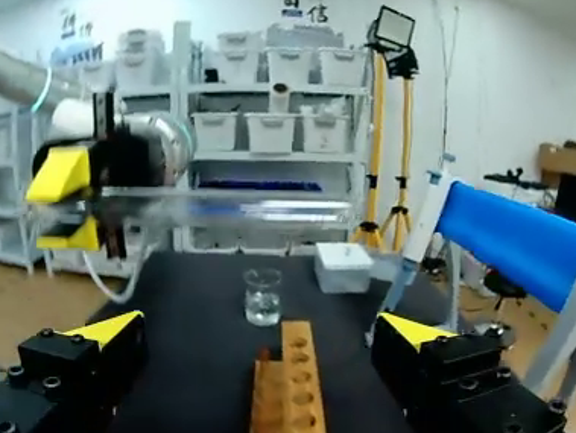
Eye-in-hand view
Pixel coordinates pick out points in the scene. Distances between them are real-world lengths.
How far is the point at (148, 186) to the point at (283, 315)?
15.2 inches
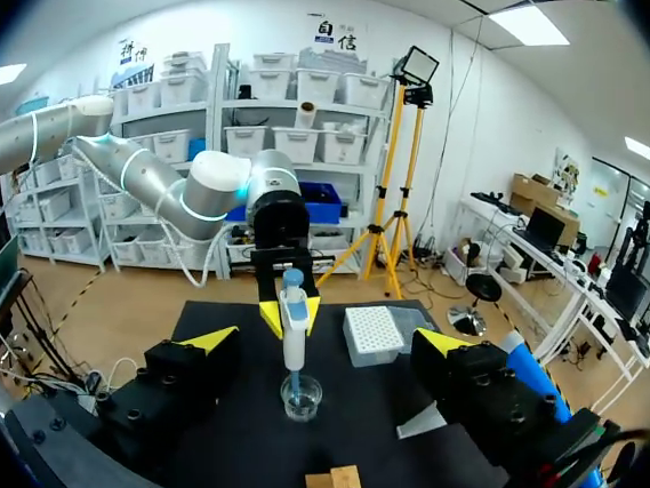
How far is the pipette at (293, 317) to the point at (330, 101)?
62.2 inches
